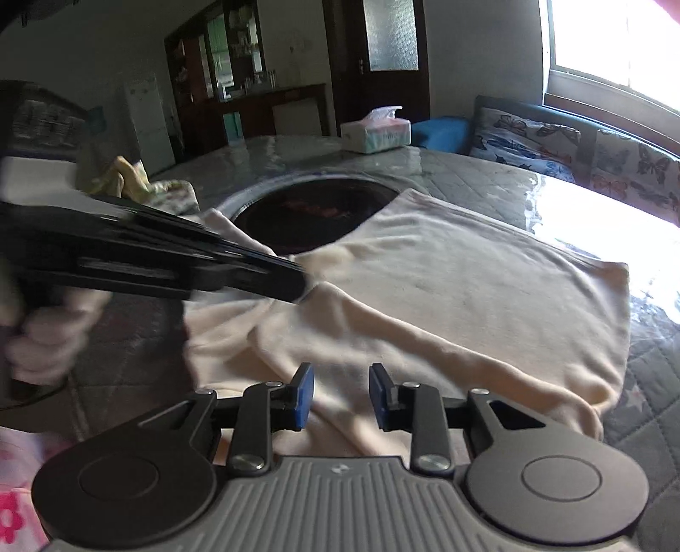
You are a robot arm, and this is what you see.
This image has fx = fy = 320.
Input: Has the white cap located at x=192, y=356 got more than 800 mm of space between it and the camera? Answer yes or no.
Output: I can't answer that: there isn't a white cap in the photo.
Input: Please report the distance between the lens and pixel x=503, y=378. Use a full sentence.
Output: From the look of it, pixel x=503, y=378 is 164 mm from the camera.
